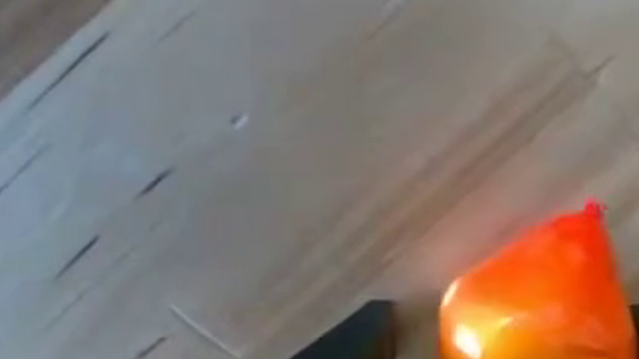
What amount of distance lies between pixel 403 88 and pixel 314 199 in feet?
0.073

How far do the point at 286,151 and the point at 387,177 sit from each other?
0.016 meters

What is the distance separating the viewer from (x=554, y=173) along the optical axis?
100mm

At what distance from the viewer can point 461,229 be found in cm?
10.3

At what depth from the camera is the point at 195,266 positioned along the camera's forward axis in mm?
107

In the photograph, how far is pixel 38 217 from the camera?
0.353ft

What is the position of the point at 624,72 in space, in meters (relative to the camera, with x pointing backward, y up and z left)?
(-0.097, 0.017, -0.048)

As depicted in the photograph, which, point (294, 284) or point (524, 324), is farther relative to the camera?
point (294, 284)

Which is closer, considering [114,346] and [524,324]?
[524,324]

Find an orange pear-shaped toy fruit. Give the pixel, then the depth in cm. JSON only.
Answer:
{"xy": [540, 338], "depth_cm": 8.0}

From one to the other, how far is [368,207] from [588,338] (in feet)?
0.132

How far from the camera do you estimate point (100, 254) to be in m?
0.108

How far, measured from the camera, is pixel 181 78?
103 millimetres

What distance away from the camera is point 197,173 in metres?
0.105

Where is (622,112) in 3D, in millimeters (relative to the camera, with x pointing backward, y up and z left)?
(-98, 11, -49)

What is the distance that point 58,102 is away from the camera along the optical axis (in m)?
0.105

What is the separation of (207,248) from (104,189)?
0.058 feet
